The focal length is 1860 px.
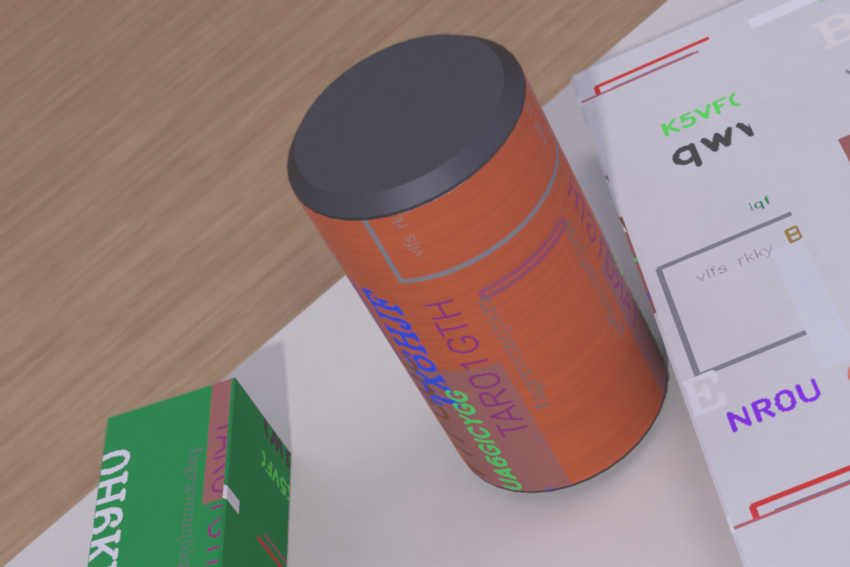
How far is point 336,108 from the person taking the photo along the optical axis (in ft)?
1.583

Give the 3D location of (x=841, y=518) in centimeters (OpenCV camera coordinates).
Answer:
(9.9, 5.6, 44.1)

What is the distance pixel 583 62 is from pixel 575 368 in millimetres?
1598

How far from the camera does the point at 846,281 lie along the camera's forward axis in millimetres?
492

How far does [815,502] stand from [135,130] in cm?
196.6

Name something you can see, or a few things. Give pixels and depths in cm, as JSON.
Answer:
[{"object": "can", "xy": [480, 260], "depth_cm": 46.4}]

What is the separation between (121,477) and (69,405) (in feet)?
4.941

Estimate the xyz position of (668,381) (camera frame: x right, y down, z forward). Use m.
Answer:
(0.071, 0.028, 0.540)

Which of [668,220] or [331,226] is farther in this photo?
[668,220]

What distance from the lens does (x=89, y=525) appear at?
0.598 meters

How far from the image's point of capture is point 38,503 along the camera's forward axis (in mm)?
1931

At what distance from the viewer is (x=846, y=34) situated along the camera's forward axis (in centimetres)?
55.9

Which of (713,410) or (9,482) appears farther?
(9,482)

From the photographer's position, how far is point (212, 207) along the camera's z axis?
216.3 centimetres

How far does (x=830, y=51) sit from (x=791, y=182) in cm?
5.4

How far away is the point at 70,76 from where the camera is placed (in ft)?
8.202

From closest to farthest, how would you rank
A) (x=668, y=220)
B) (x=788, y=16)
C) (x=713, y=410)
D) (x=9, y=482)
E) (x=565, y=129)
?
(x=713, y=410)
(x=668, y=220)
(x=788, y=16)
(x=565, y=129)
(x=9, y=482)

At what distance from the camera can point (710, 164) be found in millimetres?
544
